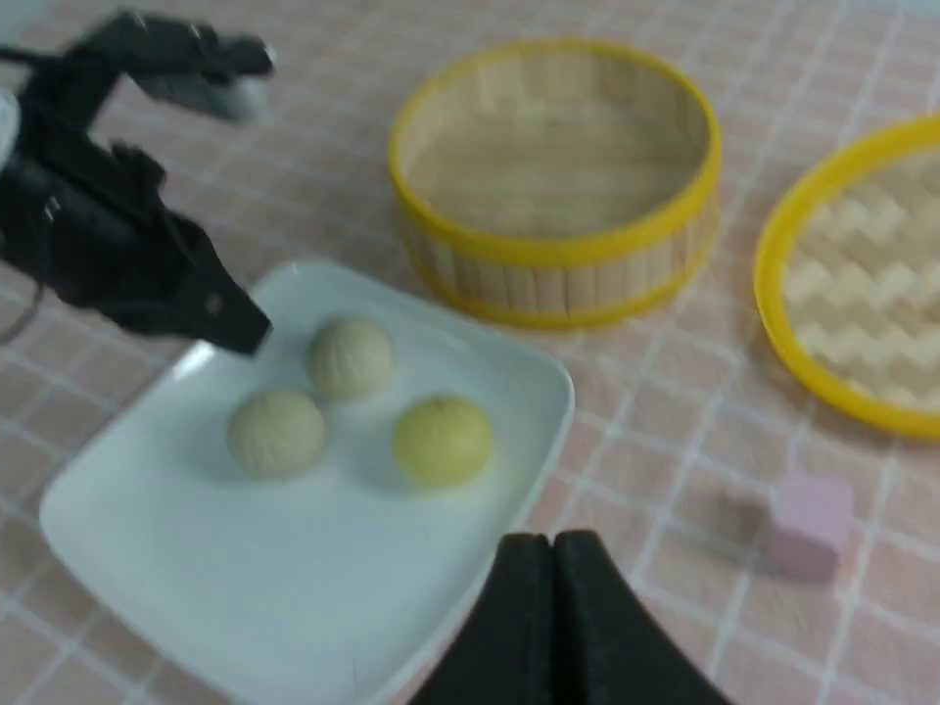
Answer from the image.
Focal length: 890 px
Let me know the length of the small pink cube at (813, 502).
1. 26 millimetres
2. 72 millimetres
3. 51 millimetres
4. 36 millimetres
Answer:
3.
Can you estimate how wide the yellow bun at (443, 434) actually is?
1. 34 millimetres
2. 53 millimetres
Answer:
2.
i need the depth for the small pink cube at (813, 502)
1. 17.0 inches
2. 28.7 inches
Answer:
1.
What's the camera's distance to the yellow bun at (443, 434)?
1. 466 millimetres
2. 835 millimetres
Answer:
1.
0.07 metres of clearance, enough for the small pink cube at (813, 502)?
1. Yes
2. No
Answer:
1.
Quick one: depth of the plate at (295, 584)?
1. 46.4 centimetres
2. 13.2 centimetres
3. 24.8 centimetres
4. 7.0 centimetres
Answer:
1.
